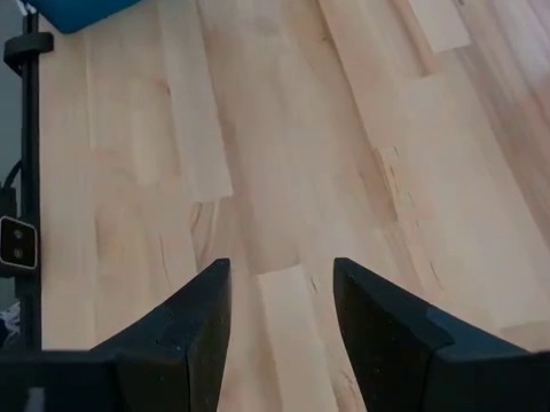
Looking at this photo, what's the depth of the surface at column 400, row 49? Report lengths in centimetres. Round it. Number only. 40
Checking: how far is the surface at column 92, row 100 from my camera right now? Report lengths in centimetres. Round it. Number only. 40
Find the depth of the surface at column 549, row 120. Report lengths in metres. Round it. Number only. 0.36
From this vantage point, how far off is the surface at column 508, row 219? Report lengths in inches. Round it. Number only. 13
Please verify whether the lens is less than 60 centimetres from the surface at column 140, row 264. yep
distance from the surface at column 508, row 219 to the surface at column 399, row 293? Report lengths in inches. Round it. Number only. 12
